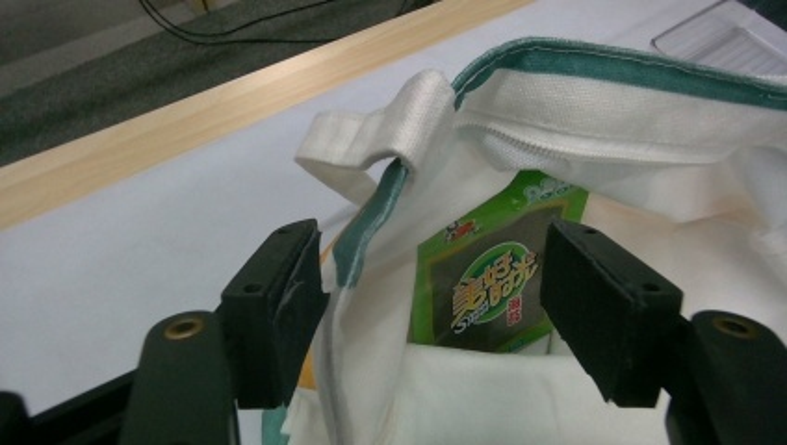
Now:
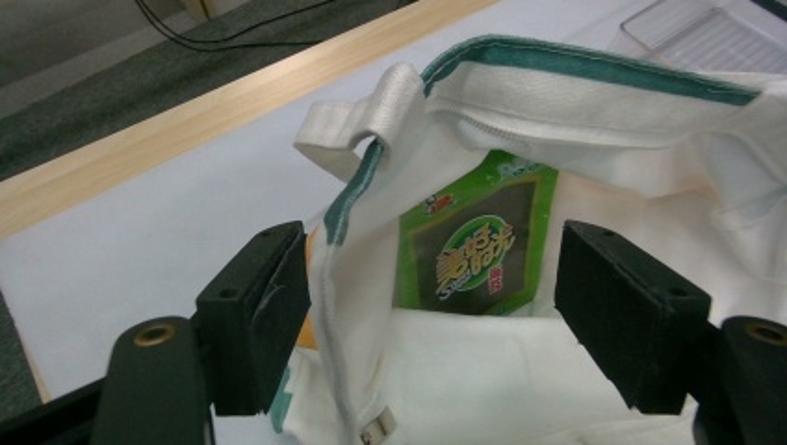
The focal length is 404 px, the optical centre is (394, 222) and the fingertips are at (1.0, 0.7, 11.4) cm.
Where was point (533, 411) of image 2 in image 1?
out of view
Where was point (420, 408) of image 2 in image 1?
out of view
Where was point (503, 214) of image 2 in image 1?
[527, 240]
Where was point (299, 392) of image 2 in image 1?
[297, 434]
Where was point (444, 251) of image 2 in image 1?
[462, 281]
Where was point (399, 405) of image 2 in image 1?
out of view
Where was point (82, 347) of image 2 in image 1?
[53, 372]
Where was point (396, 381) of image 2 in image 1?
[407, 427]
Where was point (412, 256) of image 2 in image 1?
[429, 288]
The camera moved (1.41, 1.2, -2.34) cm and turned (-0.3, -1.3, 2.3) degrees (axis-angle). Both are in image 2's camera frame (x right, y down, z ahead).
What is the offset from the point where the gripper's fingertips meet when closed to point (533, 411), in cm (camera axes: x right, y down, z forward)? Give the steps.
In image 1: out of view, so can't triangulate
Depth by eye ≈ 21.5 cm
Right of the camera = (x - centre x) · depth / focal length = (533 - 394) · 21.5 / 404 = 7.4 cm
Down from the camera = (y - centre y) · depth / focal length = (411 - 222) · 21.5 / 404 = 10.1 cm
Offset = (right, down, depth) - fingertips = (7.4, 10.1, 21.5) - (1.0, 0.7, 11.4) = (6.4, 9.4, 10.1) cm
Is that point where the fingertips would close? no
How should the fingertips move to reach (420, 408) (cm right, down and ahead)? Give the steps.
In image 1: out of view, so can't triangulate
Depth by eye ≈ 21.2 cm
Right of the camera = (x - centre x) · depth / focal length = (420 - 394) · 21.2 / 404 = 1.4 cm
Down from the camera = (y - centre y) · depth / focal length = (408 - 222) · 21.2 / 404 = 9.8 cm
Offset = (right, down, depth) - fingertips = (1.4, 9.8, 21.2) - (1.0, 0.7, 11.4) = (0.4, 9.1, 9.8) cm
Is that point where the fingertips would close? no
